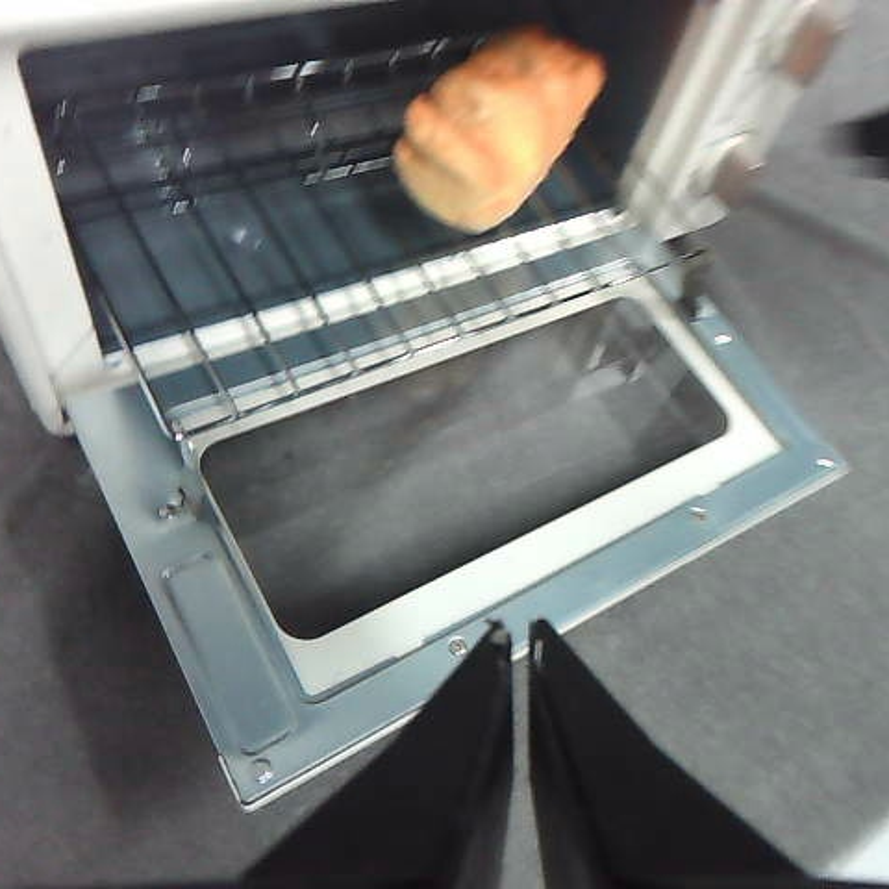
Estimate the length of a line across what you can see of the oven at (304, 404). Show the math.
Actual size ~ 33.0 cm
Edges: (30, 404), (789, 404)
Size in the image = 789 - 30 = 759 px
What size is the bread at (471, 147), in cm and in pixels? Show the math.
Actual size ~ 8.8 cm
Edges: (426, 209), (552, 38)
Size in the image = sqrt((552 - 426)**2 + (209 - 38)**2) = 212 px
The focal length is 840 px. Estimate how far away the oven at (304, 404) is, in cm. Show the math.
Distance = focal length * actual size / size in the image = 840 * 33.0 / 759 = 36.5 cm
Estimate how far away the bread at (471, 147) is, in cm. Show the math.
Distance = focal length * actual size / size in the image = 840 * 8.8 / 212 = 34.9 cm
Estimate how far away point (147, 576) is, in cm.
28.9
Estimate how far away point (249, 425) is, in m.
0.326
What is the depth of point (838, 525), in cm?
43.0
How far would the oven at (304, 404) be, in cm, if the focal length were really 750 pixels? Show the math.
Distance = focal length * actual size / size in the image = 750 * 33.0 / 759 = 32.6 cm
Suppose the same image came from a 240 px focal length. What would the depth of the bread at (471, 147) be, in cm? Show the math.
Distance = focal length * actual size / size in the image = 240 * 8.8 / 212 = 10.0 cm
